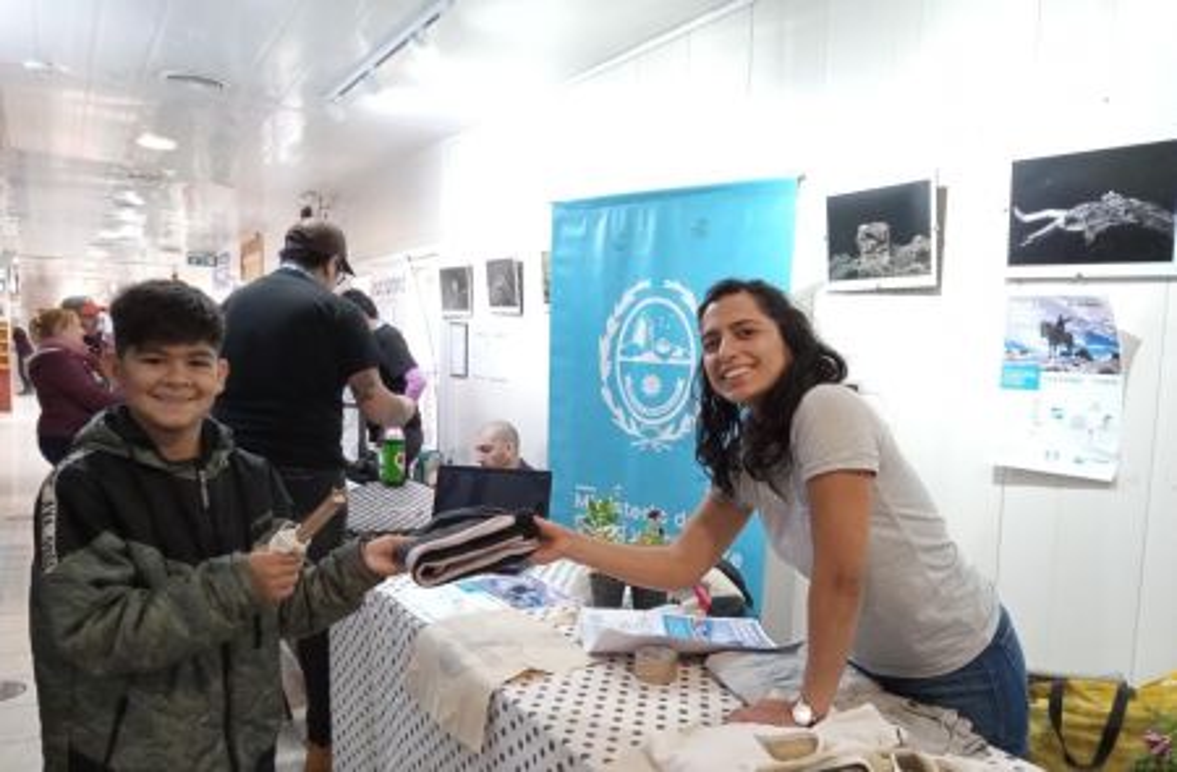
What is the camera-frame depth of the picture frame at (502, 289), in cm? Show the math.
Edges: (503, 258), (504, 313)
True size across the view ≈ 27.9 cm
Size in the image = sqrt((504 - 503)^2 + (313 - 258)^2) = 55 px
Focal length ≈ 810 px
Distance = focal length * true size / size in the image = 810 * 27.9 / 55 = 410.9 cm
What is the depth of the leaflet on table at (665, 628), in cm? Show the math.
Edges: (578, 631), (765, 631)
True size across the view ≈ 34.1 cm
Size in the image = 765 - 578 = 187 px
Distance = focal length * true size / size in the image = 810 * 34.1 / 187 = 147.7 cm
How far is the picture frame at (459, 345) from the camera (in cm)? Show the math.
Edges: (458, 321), (458, 377)
True size across the view ≈ 32.6 cm
Size in the image = 377 - 321 = 56 px
Distance = focal length * true size / size in the image = 810 * 32.6 / 56 = 471.5 cm
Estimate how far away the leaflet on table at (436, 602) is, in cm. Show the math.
Edges: (377, 590), (511, 607)
True size across the view ≈ 28.3 cm
Size in the image = sqrt((511 - 377)^2 + (607 - 590)^2) = 135 px
Distance = focal length * true size / size in the image = 810 * 28.3 / 135 = 169.8 cm
